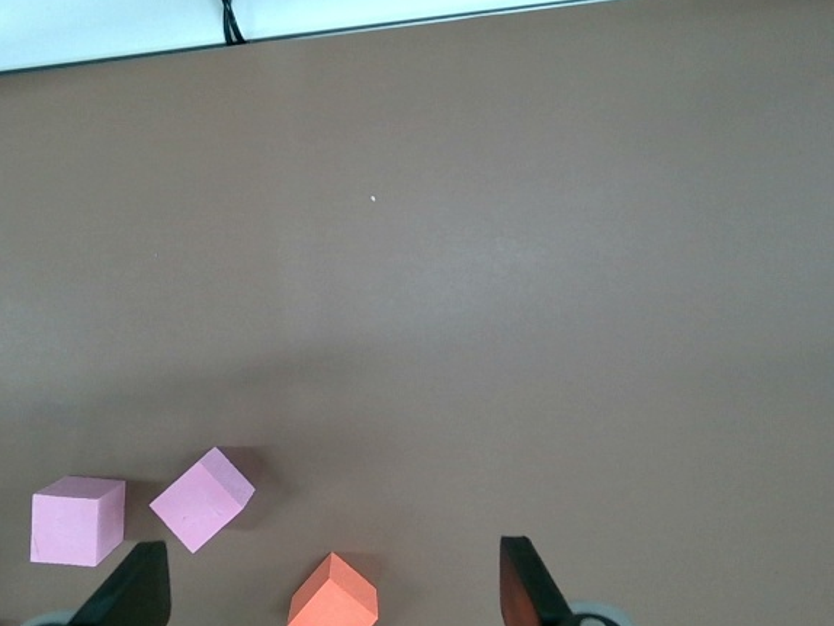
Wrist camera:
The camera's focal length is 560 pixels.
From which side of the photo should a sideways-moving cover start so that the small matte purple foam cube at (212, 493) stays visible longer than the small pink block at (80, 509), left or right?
left
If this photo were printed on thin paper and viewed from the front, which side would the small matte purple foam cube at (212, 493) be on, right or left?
left
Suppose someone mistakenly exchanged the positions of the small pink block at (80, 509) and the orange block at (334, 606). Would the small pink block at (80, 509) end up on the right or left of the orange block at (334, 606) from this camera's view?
right
